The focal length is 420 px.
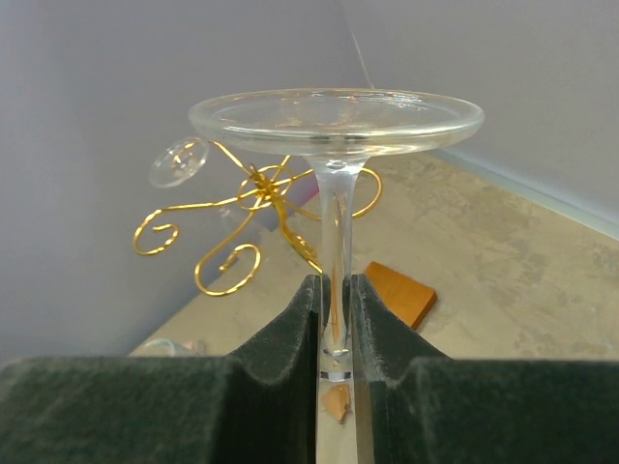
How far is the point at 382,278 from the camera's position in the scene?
63.9 cm

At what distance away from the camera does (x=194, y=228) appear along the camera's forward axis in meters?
0.792

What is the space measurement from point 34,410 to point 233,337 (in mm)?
710

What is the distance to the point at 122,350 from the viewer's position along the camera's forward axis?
2.721 ft

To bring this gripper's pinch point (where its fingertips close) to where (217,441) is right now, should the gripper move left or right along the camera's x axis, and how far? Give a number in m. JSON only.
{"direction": "left", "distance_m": 0.017}

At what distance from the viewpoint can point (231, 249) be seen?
0.841m

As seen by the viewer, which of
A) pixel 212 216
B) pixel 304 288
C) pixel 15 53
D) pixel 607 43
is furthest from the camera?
pixel 212 216

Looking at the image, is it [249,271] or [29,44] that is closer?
[29,44]

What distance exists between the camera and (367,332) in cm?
9.1

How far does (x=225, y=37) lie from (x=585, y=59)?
501 mm

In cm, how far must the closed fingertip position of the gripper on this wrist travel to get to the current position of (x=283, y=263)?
63.2

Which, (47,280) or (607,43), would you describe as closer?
(607,43)

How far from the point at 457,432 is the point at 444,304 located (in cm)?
59.7

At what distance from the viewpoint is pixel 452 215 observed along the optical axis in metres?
0.685

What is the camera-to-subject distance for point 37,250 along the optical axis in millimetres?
665

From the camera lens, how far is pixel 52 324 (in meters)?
0.733

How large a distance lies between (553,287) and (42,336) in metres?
0.808

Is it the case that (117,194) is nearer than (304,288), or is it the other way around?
(304,288)

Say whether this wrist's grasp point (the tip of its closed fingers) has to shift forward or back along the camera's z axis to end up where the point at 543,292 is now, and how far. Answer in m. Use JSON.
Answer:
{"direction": "forward", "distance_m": 0.392}

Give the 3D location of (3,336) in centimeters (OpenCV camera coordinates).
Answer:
(-48.6, 16.8, 69.9)

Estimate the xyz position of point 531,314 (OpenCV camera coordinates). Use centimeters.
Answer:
(29.3, 10.9, 52.9)

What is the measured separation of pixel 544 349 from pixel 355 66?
60.3cm

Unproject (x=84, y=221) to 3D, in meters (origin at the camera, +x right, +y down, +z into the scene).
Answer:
(-0.351, -0.016, 0.684)

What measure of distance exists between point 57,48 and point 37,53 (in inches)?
0.94

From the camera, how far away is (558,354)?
0.486 metres

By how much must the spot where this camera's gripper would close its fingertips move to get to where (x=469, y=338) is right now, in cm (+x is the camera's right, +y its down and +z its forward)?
(20.5, 12.6, 39.6)

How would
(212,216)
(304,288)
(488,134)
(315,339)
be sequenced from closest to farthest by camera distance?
(315,339) < (304,288) < (488,134) < (212,216)
